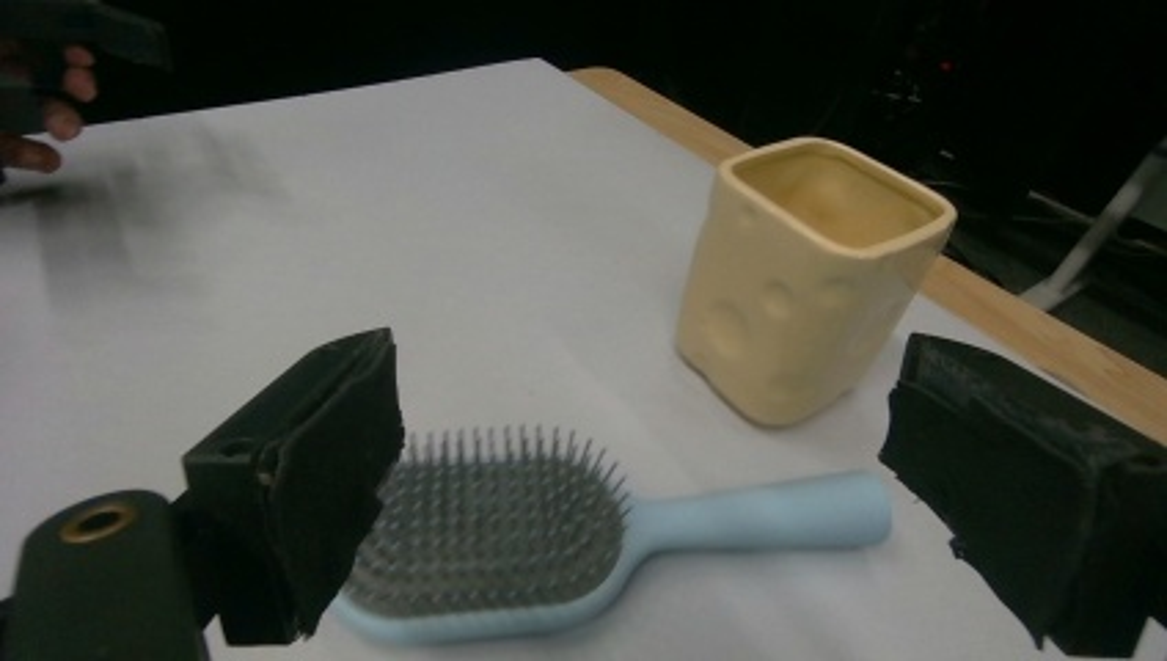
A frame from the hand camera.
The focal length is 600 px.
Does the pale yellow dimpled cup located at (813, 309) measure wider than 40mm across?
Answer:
yes
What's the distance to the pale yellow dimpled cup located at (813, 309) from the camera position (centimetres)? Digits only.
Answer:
24.1
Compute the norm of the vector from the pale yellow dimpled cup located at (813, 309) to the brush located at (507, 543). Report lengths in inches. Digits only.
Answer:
5.9
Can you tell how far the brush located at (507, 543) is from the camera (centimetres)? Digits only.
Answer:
21.6
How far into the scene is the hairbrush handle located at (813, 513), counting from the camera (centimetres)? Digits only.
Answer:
24.4
